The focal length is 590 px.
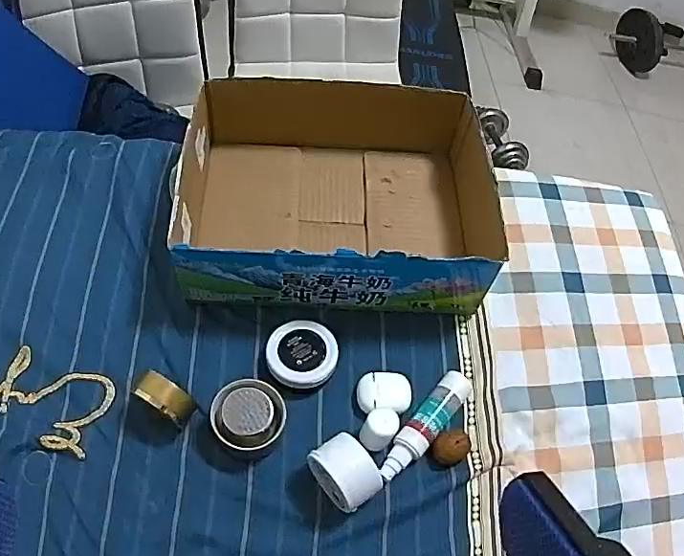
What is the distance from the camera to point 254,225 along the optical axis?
0.672 metres

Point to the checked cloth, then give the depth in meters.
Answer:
[598,325], 0.656 meters

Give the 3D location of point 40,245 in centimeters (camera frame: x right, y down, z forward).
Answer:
(-34.8, -4.1, 61.9)

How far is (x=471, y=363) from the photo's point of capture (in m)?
0.612

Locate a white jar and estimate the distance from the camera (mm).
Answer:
(343, 470), 482 mm

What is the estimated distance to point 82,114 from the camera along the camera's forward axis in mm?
1040

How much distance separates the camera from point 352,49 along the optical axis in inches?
50.97

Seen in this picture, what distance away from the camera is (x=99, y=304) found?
59.8 centimetres

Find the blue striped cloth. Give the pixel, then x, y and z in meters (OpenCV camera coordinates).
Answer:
(24, 264), at (-0.362, -0.018, 0.604)

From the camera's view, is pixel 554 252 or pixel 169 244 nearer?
pixel 169 244

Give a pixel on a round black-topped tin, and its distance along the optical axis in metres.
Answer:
(301, 352), 0.575 metres

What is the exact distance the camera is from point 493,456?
55.6cm

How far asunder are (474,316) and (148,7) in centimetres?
85.5

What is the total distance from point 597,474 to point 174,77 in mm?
1061

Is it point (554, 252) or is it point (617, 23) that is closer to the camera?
point (554, 252)

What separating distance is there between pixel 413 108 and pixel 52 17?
0.774 metres

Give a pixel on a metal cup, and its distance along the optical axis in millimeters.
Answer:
(249, 412), 518 millimeters

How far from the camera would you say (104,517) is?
482 millimetres

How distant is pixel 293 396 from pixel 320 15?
959mm

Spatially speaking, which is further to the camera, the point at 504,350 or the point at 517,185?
the point at 517,185

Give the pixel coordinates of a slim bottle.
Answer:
(427, 420)

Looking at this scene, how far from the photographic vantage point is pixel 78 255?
62.3cm

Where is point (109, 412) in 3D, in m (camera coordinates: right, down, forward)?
(-0.227, 0.134, 0.538)
